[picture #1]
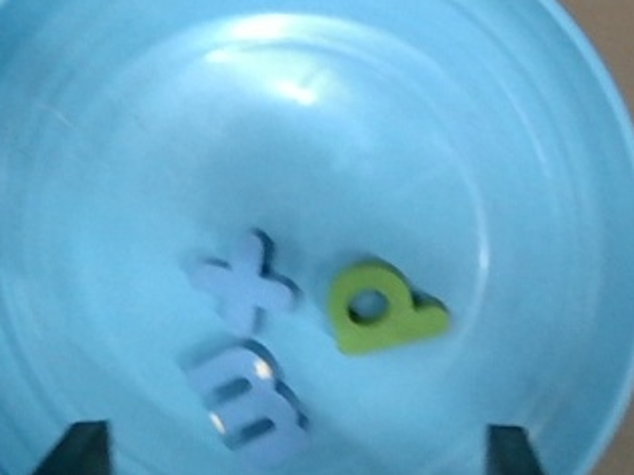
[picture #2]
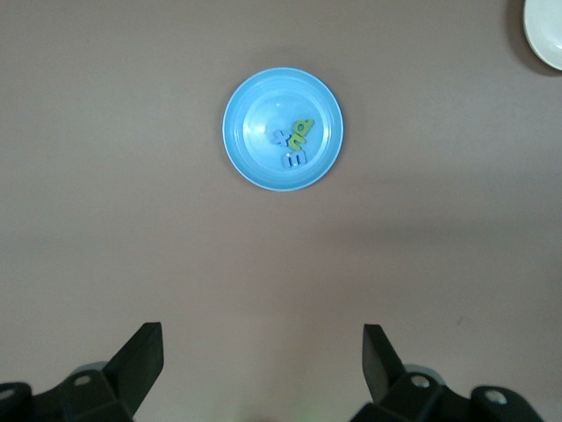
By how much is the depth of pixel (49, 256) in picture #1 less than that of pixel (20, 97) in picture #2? 34.8 centimetres
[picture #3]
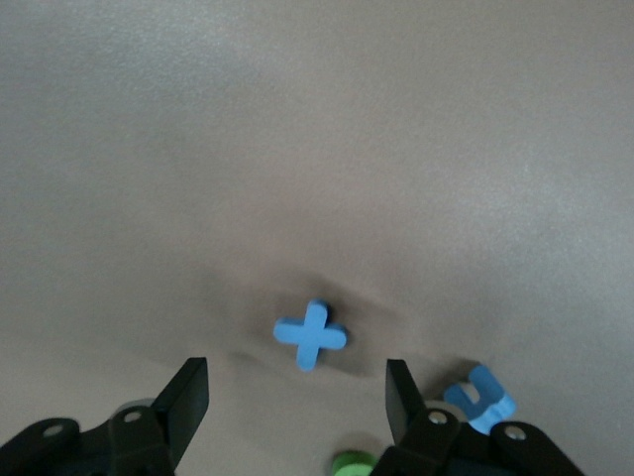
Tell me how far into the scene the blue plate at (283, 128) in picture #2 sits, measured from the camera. approximately 57.9 centimetres
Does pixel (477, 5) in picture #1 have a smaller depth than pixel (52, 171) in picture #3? no
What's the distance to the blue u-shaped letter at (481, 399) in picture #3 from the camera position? approximately 15.5 centimetres
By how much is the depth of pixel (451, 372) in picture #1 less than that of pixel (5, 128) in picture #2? 36.2 centimetres
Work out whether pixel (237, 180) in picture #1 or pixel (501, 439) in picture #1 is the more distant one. pixel (237, 180) in picture #1
